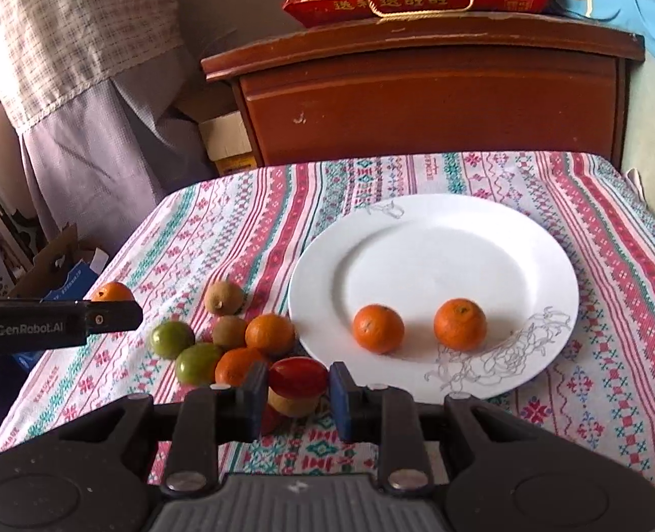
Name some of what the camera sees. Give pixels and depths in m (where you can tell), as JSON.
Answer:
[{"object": "red tomato", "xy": [297, 376], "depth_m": 0.139}, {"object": "patterned tablecloth", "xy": [630, 306]}, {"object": "white plate", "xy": [444, 244], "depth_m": 0.293}, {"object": "wooden cabinet", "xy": [429, 98], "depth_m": 0.364}]

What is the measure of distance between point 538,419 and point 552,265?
11.7 centimetres

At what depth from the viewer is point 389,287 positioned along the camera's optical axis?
269 mm

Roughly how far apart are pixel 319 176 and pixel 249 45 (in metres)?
0.17

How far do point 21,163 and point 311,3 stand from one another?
2.224 ft

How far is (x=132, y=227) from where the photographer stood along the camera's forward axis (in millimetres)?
613

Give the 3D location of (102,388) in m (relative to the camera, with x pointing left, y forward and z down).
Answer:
(0.172, 0.242, 0.094)

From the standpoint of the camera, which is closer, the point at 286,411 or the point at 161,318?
the point at 286,411

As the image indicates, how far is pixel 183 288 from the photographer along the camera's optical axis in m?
0.32

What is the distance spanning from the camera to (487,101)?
35.0cm

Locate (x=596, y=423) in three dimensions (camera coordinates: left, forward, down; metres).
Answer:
(-0.152, 0.157, 0.084)

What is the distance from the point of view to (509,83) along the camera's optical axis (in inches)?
12.98

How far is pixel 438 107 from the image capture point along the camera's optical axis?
369 mm

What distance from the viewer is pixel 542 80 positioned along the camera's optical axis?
316 millimetres

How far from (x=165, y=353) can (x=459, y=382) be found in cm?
19.2

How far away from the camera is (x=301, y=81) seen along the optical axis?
0.38 m

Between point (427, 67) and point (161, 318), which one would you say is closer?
point (161, 318)

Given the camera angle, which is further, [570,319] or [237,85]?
[237,85]
